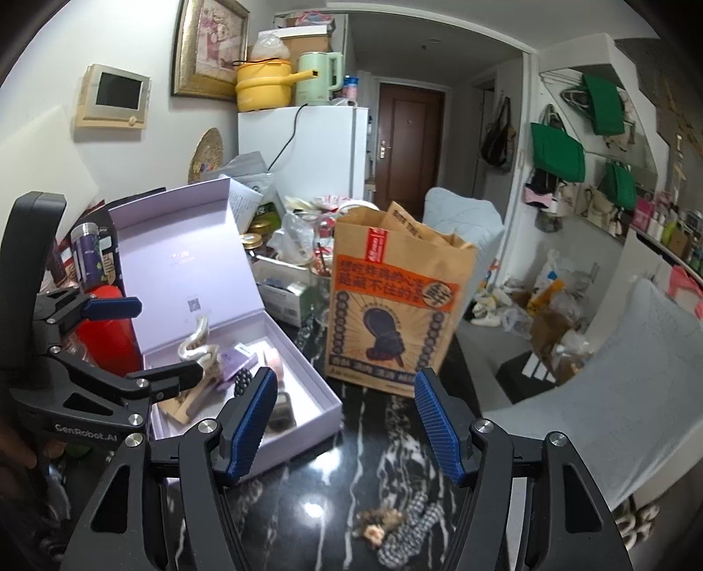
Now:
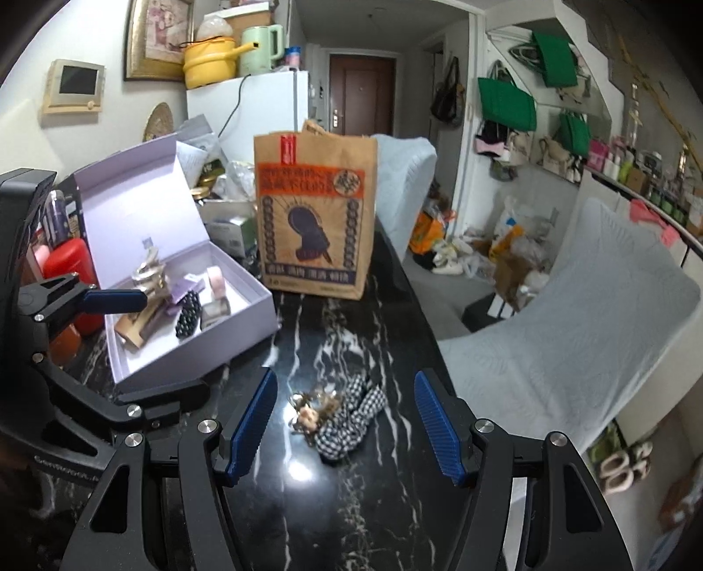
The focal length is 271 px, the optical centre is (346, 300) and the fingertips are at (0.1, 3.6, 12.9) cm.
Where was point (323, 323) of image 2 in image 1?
[386, 426]
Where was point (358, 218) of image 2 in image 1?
[441, 330]
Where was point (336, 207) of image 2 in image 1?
[420, 316]
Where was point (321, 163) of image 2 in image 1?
[412, 269]
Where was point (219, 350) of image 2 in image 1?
[280, 450]
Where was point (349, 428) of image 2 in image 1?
[410, 542]
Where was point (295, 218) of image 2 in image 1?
[371, 319]
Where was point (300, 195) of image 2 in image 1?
[382, 298]
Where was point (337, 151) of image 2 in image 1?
[434, 261]
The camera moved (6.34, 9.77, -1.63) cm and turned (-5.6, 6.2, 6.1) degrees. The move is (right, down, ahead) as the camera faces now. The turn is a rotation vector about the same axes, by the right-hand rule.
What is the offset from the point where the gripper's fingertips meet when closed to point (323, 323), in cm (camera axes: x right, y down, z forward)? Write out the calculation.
In image 1: (386, 426)
Lens distortion: too large to triangulate
Estimated depth ≈ 36.4 cm
Right of the camera = (x - centre x) · depth / focal length = (323 - 346) · 36.4 / 271 = -3.1 cm
Down from the camera = (y - centre y) · depth / focal length = (323 - 300) · 36.4 / 271 = 3.1 cm
Offset = (right, down, depth) - fingertips = (-3.1, 3.1, 36.4) - (0.1, 3.6, 12.9) = (-3.2, -0.5, 23.5) cm
Would the fingertips close on that exact spot? no
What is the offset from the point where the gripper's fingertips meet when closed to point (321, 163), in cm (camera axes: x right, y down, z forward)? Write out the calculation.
In image 1: (412, 269)
Lens distortion: too large to triangulate
Estimated depth ≈ 29.1 cm
Right of the camera ≈ -2.9 cm
Down from the camera ≈ -16.2 cm
Offset = (right, down, depth) - fingertips = (-2.9, -16.2, 29.1) - (0.1, 3.6, 12.9) = (-3.0, -19.8, 16.2) cm
Would the fingertips close on that exact spot? no
